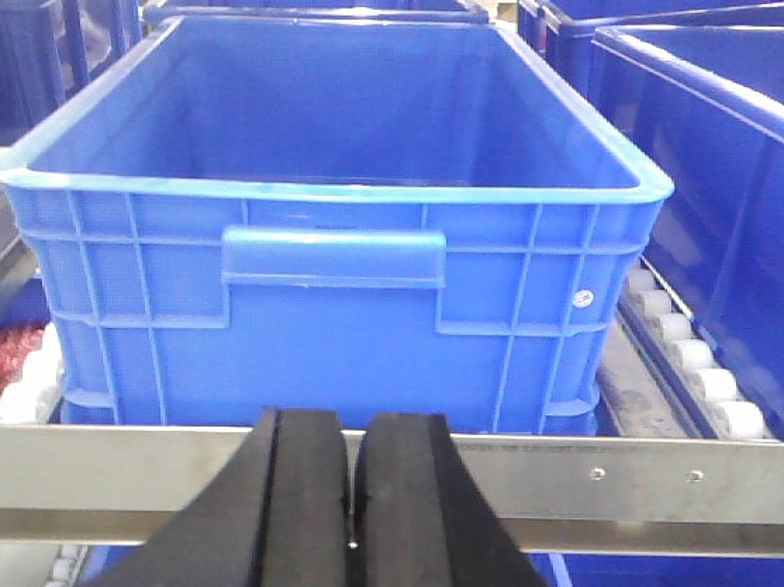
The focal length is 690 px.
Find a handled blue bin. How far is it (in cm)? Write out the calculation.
Location: (332, 240)
Opposite edges: (16, 216), (648, 230)
Size in the image = √((648 - 16)² + (230 - 216)²) = 632 px
Real size ≈ 30.2 cm
Depth = focal length · real size / size in the image = 690 · 30.2 / 632 = 33.0 cm
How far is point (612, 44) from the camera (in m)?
0.648
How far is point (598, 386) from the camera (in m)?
0.426
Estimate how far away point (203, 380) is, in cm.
38.4
